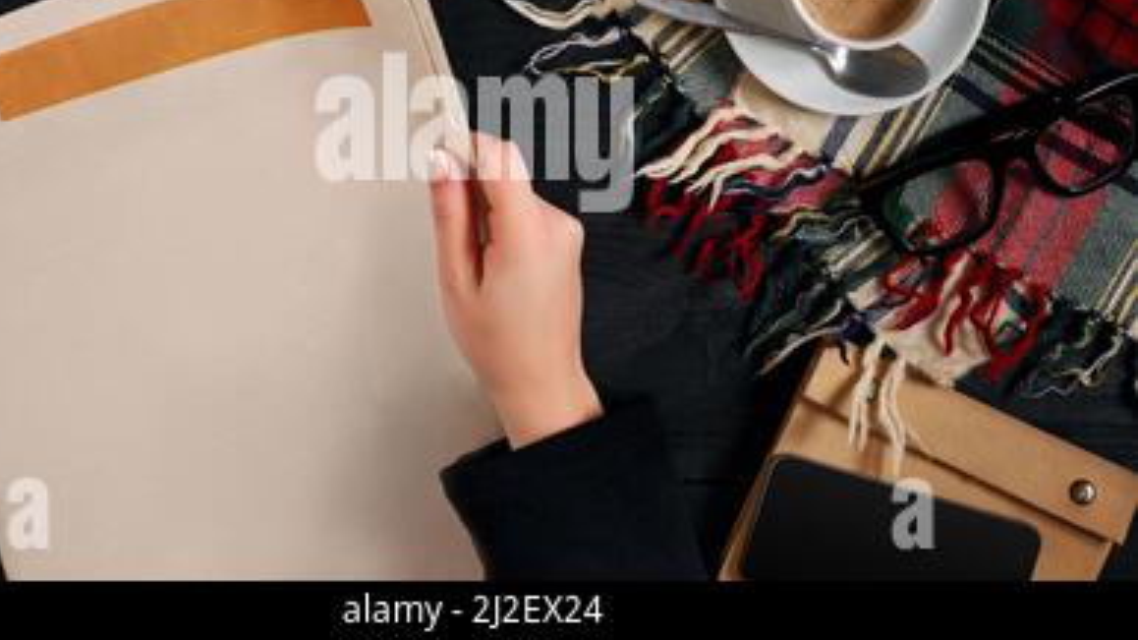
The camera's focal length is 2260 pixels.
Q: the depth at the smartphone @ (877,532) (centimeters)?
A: approx. 114.8 cm
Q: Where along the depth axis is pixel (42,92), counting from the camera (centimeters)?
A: approx. 109.2 cm
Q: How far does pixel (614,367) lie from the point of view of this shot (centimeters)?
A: approx. 115.9 cm
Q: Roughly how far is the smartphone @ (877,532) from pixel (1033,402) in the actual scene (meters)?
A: approx. 0.106 m
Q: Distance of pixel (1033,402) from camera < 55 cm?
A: no
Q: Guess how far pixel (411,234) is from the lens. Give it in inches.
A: approx. 44.3 in
